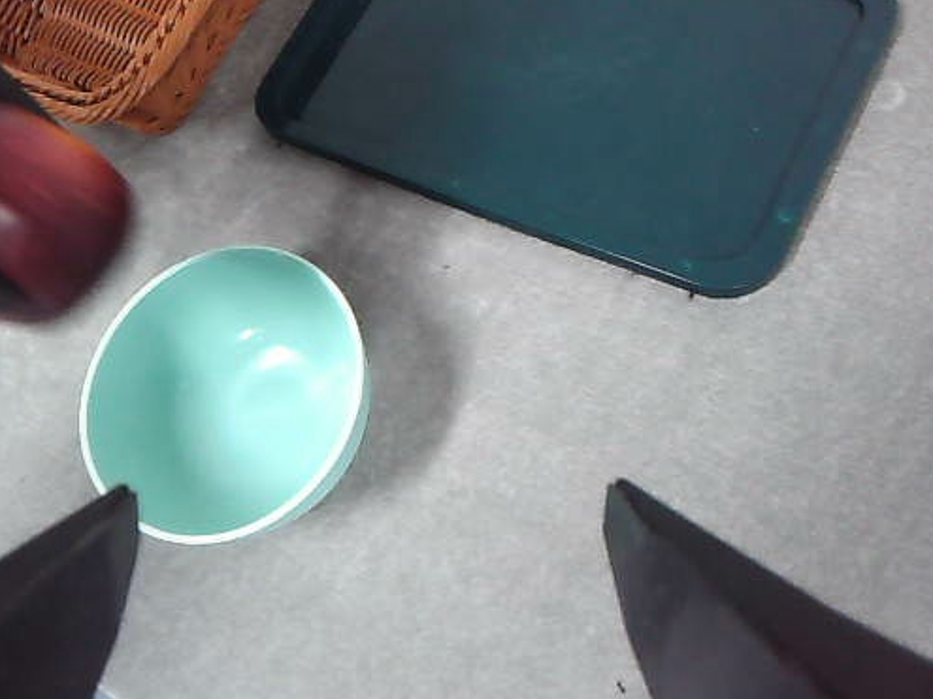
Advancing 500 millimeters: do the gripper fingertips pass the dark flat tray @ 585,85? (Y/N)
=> Y.
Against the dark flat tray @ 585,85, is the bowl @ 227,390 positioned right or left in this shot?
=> Left.
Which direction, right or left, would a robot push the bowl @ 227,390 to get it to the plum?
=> Left.
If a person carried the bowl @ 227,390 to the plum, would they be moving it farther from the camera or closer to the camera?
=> Closer.
